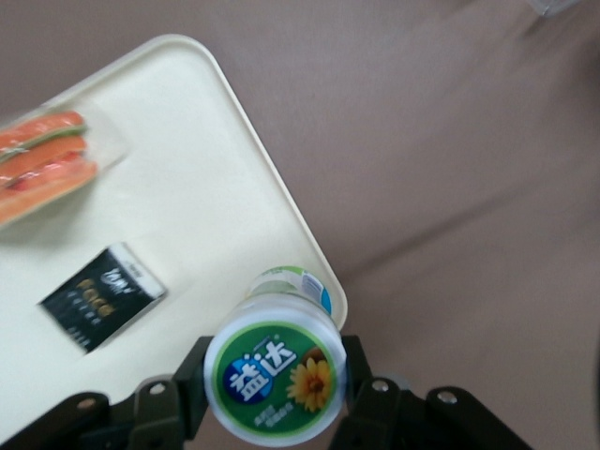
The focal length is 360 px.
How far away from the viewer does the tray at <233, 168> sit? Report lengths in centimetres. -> The camera is 28.4 cm from the tray at <233, 168>.
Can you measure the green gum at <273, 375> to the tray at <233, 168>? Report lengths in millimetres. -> I'd say 186 mm.
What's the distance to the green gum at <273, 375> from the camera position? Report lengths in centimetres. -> 13.3 cm or so.
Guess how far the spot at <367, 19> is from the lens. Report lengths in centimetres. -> The depth is 27.2 cm.
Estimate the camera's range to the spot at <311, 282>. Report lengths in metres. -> Approximately 0.200 m.
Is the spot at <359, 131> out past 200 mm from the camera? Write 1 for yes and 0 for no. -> 1
